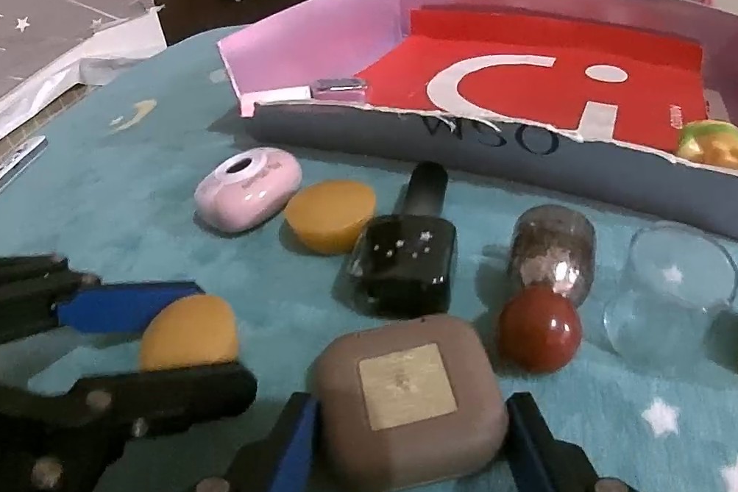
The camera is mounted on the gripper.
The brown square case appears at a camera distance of 111 mm.
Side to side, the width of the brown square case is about 47 mm.
